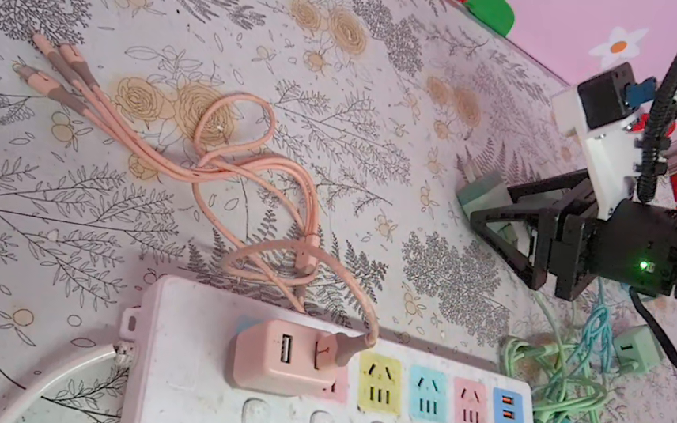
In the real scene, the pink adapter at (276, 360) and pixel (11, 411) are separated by 12 centimetres, point to point.
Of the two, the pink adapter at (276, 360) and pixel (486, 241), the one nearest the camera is the pink adapter at (276, 360).
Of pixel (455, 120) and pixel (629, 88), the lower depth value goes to pixel (629, 88).
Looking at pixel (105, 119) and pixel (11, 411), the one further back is pixel (105, 119).
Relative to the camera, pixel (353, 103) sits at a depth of 45 centimetres.
